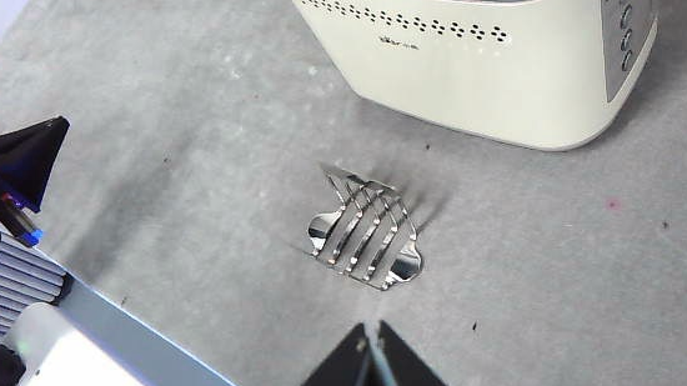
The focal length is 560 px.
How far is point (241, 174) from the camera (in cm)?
56.5
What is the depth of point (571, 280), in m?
0.397
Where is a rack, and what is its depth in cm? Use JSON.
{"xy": [365, 235], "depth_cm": 47.7}
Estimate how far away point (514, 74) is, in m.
0.355
